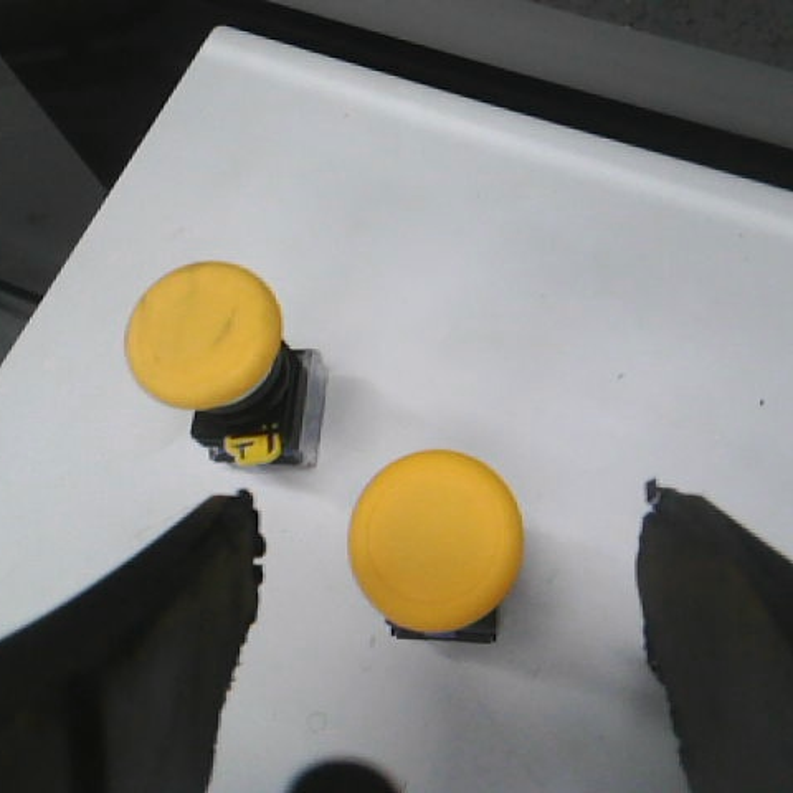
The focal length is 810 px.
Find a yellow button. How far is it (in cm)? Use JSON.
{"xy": [438, 532], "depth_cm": 17.4}
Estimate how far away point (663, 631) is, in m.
0.109
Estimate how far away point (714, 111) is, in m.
0.276
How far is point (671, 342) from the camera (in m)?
0.266
